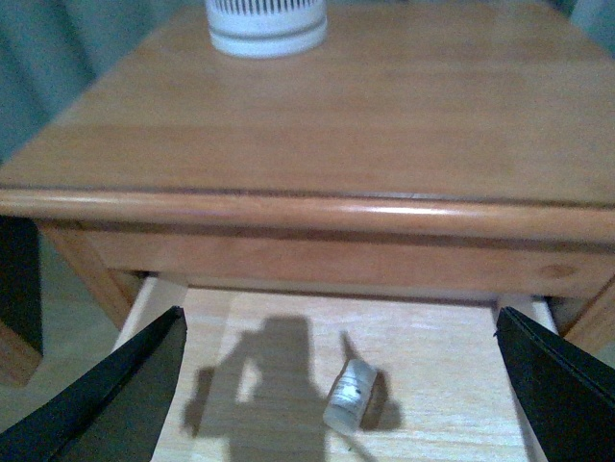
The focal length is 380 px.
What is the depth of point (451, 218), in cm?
21.5
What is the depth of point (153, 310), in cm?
34.3
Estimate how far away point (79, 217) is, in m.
0.247
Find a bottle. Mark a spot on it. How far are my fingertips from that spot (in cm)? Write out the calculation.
Where the fingertips would meet: pixel (337, 321), depth ≈ 10.0 cm
Bottle: pixel (351, 395), depth ≈ 31.3 cm
Forward = object depth - fingertip depth = 31.3 - 10.0 = 21.3 cm
Right of the fingertips ≈ 2.8 cm
Down from the fingertips ≈ 10.8 cm
Distance = √(forward² + right² + down²) = √(21.3² + 2.8² + 10.8²) = 24.0 cm
